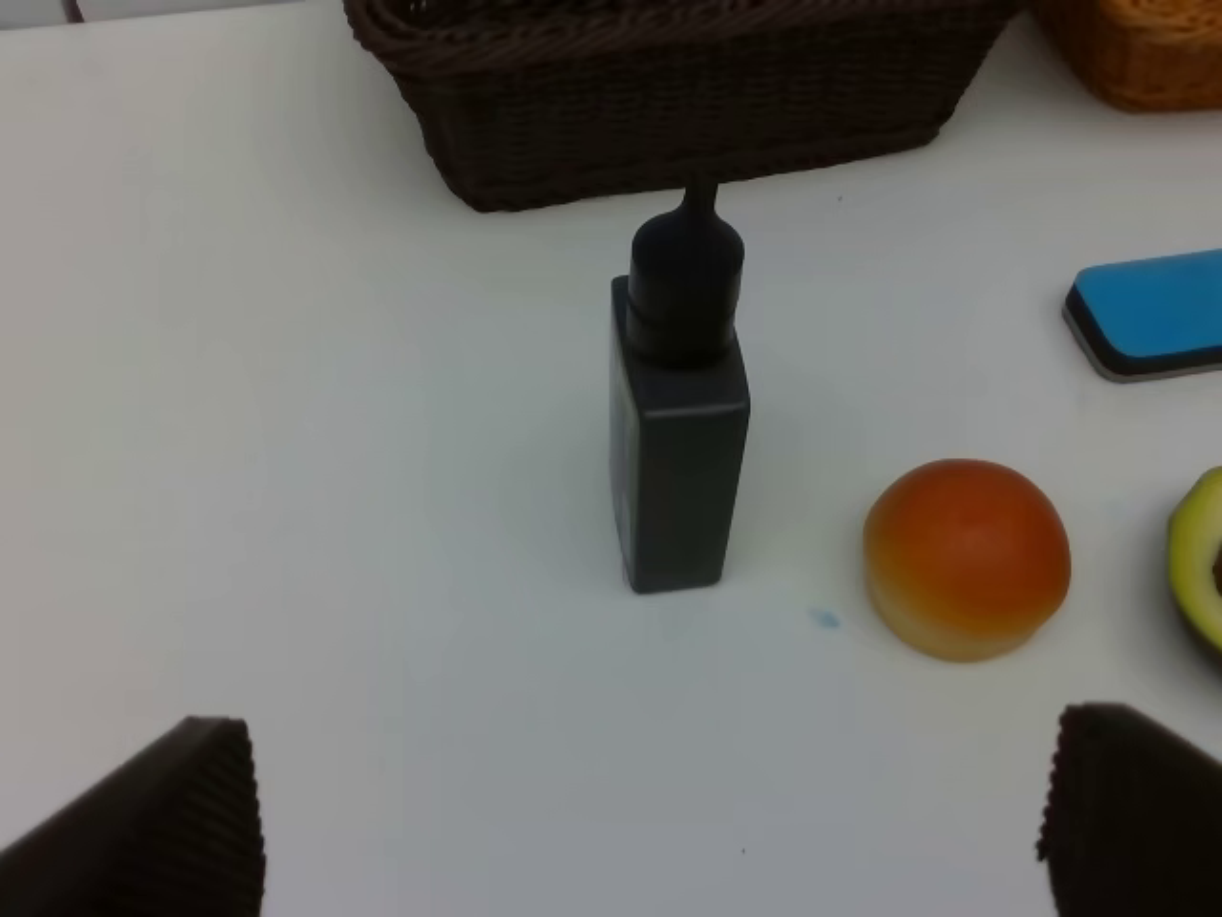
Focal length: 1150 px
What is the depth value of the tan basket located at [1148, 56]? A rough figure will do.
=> I'd say 22 inches.
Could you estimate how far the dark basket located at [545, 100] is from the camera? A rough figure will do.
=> It's roughly 19 inches from the lens.
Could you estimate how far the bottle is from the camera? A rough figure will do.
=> Somewhere near 13 inches.
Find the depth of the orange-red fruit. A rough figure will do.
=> It's 15 inches away.
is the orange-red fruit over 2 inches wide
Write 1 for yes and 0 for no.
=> 1
